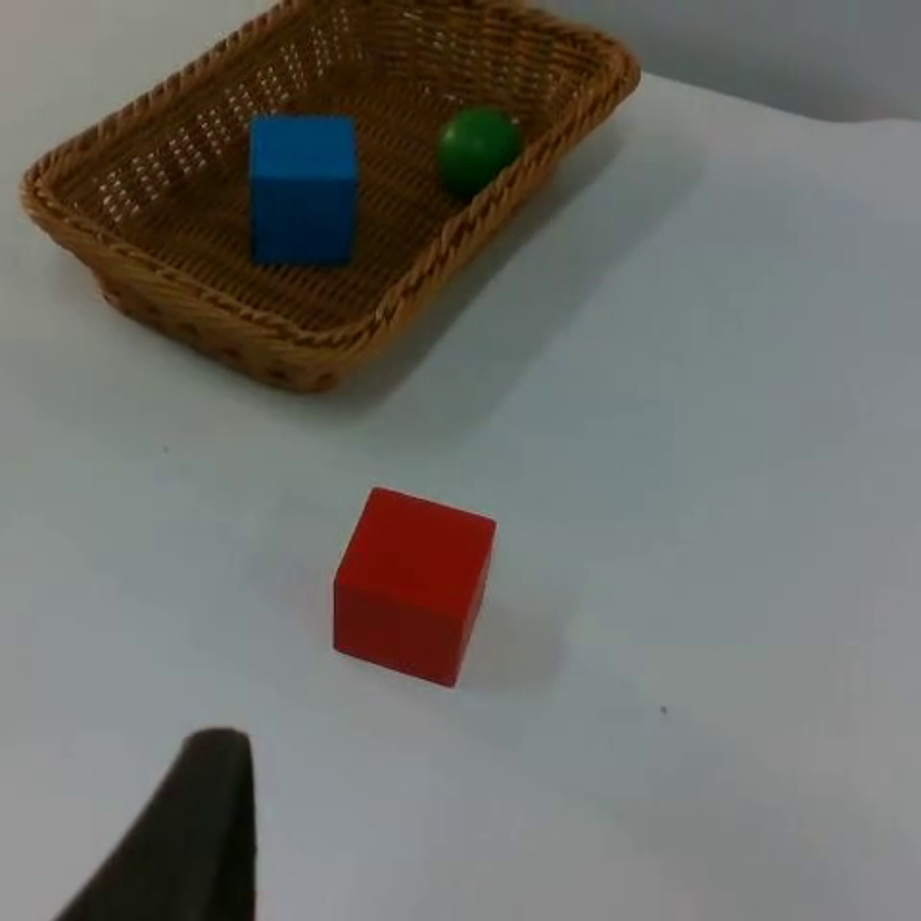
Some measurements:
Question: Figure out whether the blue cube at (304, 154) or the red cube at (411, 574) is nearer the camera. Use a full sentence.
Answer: For the red cube at (411, 574) versus the blue cube at (304, 154), closer to the camera is the red cube.

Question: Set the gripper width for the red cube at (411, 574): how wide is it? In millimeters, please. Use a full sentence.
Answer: Measured across, the red cube at (411, 574) comes to 51 millimeters.

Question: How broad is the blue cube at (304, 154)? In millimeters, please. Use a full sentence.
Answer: The width across the blue cube at (304, 154) works out to 49 millimeters.

